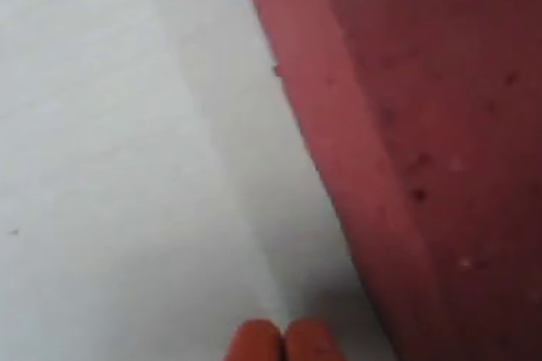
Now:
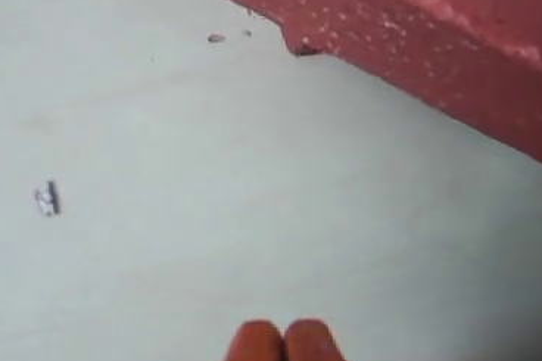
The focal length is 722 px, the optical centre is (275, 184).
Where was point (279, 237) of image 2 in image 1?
out of view
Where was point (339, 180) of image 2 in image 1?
out of view
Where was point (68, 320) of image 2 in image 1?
out of view
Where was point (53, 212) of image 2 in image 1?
out of view
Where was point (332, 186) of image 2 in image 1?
out of view
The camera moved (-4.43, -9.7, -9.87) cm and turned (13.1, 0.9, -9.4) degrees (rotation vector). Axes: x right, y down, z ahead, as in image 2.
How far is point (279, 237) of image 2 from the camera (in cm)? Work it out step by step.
In image 1: out of view, so can't triangulate
Depth by eye ≈ 24.1 cm
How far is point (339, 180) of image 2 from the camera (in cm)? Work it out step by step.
In image 1: out of view, so can't triangulate
Depth by eye ≈ 24.7 cm
